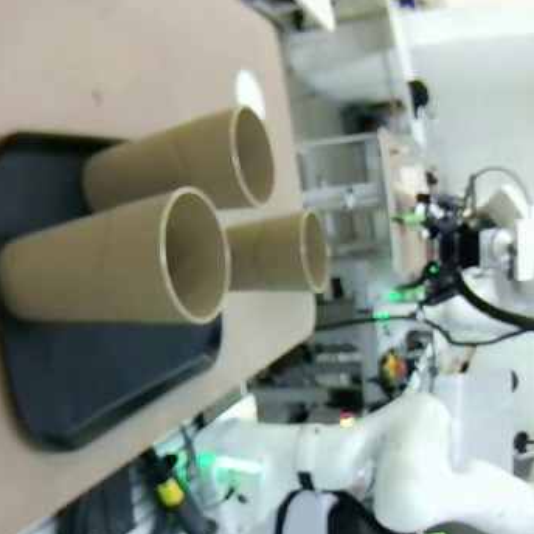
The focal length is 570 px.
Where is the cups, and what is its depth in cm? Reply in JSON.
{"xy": [131, 260], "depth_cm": 32.7}
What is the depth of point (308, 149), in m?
4.047
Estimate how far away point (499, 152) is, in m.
4.250
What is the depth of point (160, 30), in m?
0.605
